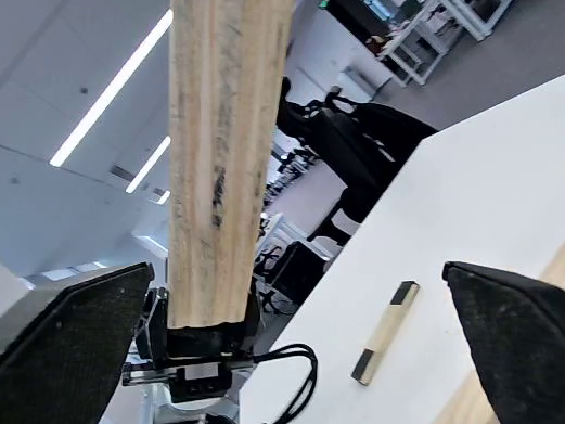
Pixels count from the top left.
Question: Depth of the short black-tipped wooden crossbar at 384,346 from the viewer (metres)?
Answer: 0.368 m.

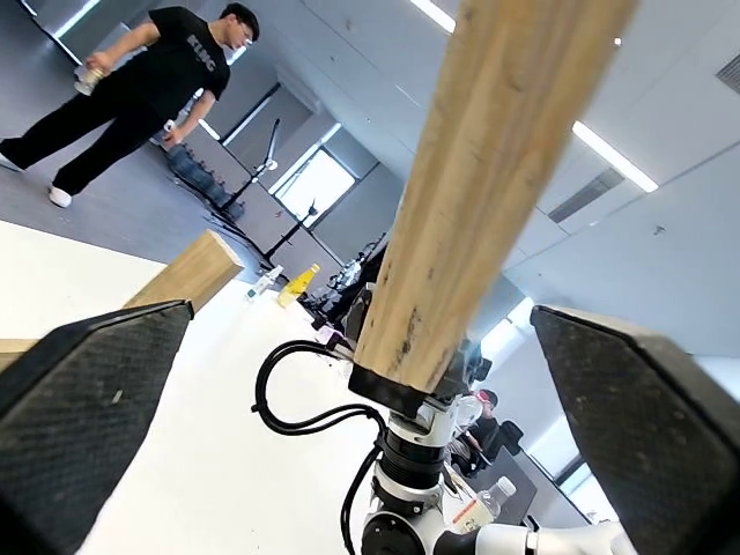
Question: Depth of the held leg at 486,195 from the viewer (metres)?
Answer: 0.133 m.

